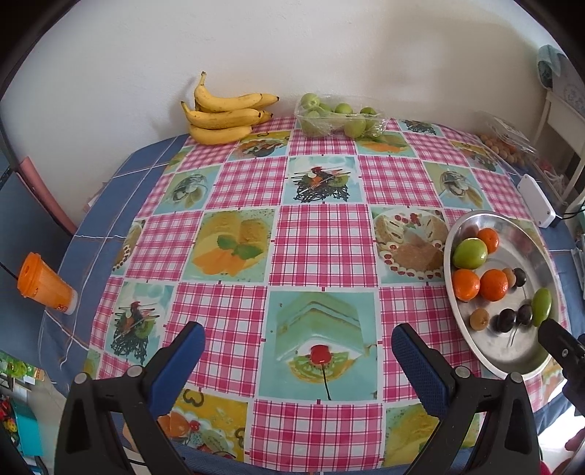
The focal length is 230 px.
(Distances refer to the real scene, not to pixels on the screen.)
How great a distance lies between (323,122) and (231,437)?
18.90 inches

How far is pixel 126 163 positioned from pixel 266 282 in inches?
25.91

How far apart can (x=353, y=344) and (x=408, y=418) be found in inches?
3.92

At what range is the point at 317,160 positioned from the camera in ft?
1.179

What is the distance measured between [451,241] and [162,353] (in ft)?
0.915

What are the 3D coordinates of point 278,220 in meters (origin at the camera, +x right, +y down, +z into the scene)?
(-0.024, -0.050, 0.300)

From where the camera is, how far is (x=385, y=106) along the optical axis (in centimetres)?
42.5

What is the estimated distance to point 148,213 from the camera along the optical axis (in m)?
0.350

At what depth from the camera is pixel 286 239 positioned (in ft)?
0.923

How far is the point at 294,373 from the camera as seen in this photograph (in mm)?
195

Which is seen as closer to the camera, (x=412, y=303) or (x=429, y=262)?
(x=412, y=303)

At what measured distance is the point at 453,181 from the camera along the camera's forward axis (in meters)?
0.310

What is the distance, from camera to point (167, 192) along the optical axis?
0.374m

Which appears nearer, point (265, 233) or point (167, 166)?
point (265, 233)

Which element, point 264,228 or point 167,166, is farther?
point 167,166

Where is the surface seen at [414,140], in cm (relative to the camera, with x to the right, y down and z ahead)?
(25.3, -24.9, 38.5)

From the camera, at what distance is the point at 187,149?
463 millimetres

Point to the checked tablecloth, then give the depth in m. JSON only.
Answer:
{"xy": [322, 234], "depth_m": 0.279}
